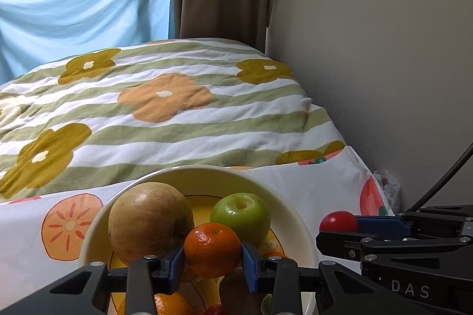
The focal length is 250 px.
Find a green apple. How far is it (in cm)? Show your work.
Position in the image: (246, 213)
Edges: (220, 200), (269, 230)
Span in pixels = sqrt((269 - 220)^2 + (230 - 200)^2) = 57 px
Actual span ≈ 4.8 cm
Depth = focal length * actual span / span in pixels = 250 * 4.8 / 57 = 21.1 cm
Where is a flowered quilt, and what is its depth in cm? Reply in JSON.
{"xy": [114, 115], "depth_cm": 63.5}
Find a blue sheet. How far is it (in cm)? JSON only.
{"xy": [103, 3], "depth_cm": 93.9}
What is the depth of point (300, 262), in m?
0.20
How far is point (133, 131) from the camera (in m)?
0.60
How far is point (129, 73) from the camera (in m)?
0.80
